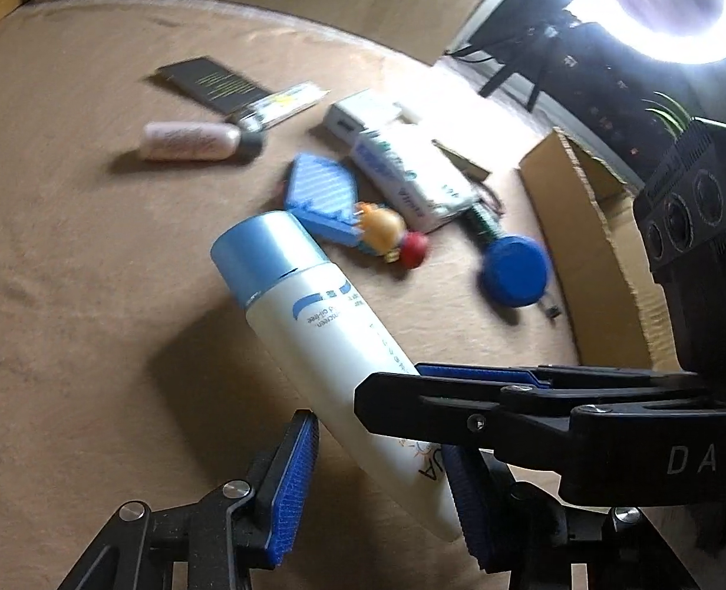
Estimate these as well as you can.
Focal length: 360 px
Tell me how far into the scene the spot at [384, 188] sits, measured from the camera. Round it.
22 cm
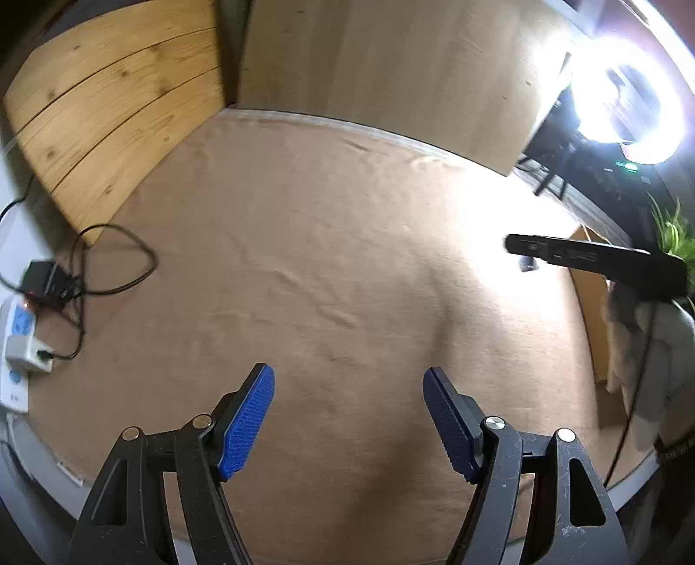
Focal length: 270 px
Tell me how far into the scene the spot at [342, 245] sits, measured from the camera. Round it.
26 cm
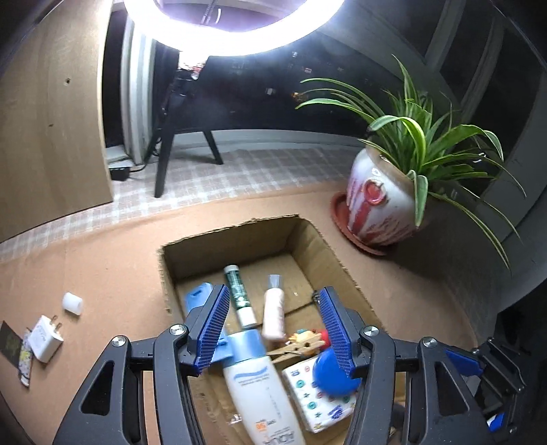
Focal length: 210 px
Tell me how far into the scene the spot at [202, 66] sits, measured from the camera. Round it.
21 cm
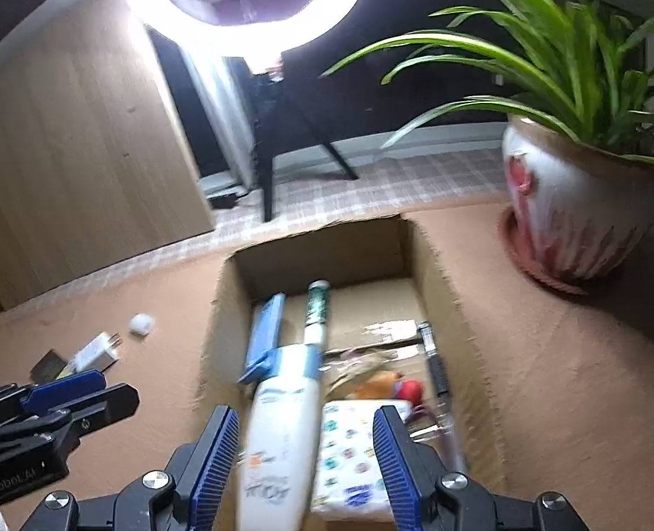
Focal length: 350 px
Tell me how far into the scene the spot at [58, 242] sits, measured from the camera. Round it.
46 cm
